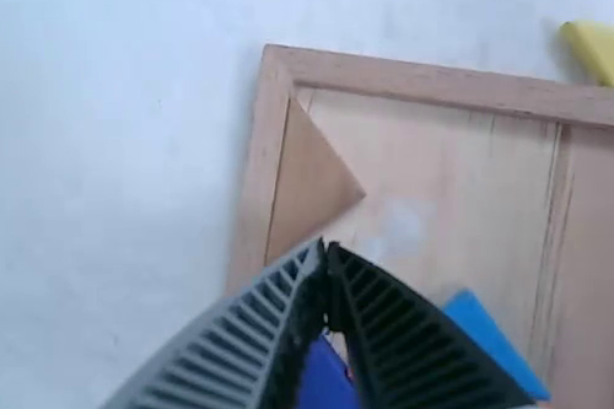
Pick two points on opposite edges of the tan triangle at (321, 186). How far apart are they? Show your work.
Physical span ≈ 2.7 cm
Endpoints: (278, 180), (364, 193)
Span in the image = √((364 − 278)² + (193 − 180)²) = 87 px
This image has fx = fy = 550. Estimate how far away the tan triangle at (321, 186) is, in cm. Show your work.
Distance = focal length × physical span / span in the image = 550 × 2.7 / 87 = 17.1 cm
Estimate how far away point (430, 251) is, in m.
0.165
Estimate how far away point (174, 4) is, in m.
0.181
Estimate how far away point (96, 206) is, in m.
0.176
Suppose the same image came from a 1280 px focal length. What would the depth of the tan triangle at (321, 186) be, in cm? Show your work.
Distance = focal length × physical span / span in the image = 1280 × 2.7 / 87 = 39.7 cm
